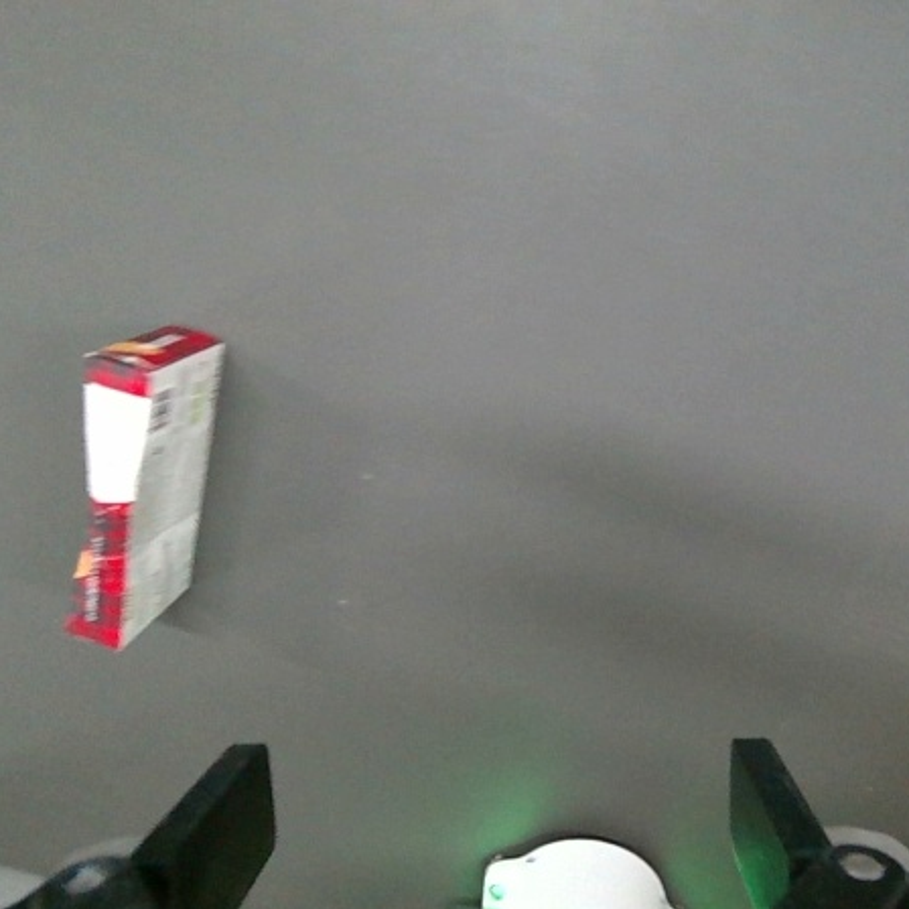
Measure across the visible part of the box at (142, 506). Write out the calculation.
Physical size ≈ 22.1 cm
Opposite edges: (132, 637), (156, 330)
Apparent size = sqrt((156 - 132)^2 + (637 - 330)^2) = 308 px
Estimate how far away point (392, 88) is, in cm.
49.7
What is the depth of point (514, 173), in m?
0.510
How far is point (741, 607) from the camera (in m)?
0.608
